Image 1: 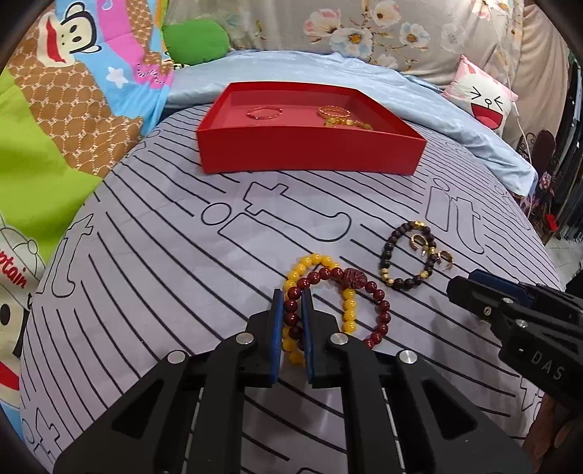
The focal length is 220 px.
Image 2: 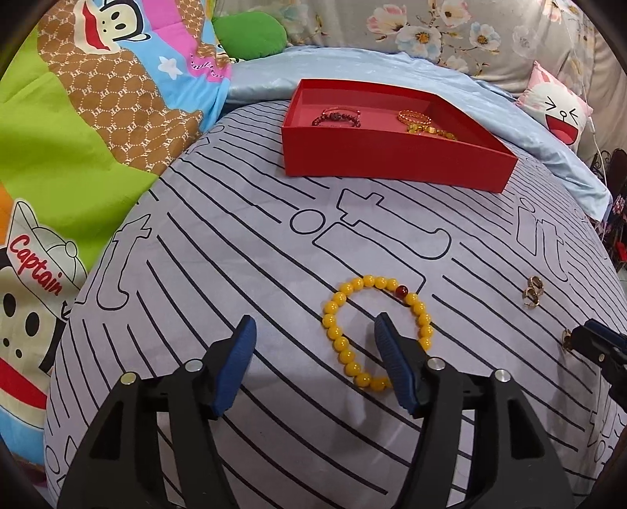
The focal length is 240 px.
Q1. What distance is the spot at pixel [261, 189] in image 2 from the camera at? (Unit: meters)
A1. Somewhere near 0.199 m.

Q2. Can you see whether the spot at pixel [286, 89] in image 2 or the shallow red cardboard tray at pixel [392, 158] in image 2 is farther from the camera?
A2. The spot at pixel [286, 89] in image 2 lies farther out.

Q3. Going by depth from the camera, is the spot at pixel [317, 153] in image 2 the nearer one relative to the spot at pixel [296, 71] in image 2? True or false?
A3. True.

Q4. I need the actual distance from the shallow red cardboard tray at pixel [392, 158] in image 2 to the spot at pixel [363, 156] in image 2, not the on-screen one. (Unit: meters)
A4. About 0.025 m, straight-line.

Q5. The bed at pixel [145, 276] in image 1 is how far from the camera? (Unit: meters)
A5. About 0.132 m.

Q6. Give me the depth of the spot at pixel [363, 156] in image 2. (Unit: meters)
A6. Roughly 0.189 m.

